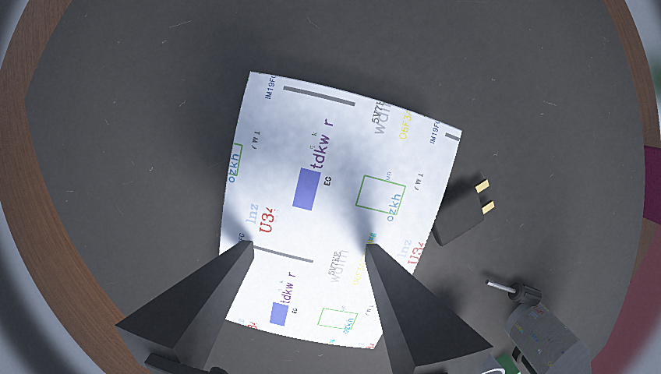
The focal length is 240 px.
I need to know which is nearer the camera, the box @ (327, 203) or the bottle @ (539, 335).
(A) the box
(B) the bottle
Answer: (A) the box
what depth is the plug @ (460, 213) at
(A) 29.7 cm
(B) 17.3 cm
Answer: (B) 17.3 cm
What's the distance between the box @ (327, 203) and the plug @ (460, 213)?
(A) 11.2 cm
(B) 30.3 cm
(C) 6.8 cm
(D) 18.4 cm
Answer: (A) 11.2 cm
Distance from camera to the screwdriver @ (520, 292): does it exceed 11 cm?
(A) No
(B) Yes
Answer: (B) Yes
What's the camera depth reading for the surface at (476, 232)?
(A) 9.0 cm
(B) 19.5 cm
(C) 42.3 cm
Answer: (B) 19.5 cm
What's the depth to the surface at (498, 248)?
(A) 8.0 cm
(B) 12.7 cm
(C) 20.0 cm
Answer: (C) 20.0 cm
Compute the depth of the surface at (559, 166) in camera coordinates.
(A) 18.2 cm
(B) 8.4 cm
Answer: (A) 18.2 cm
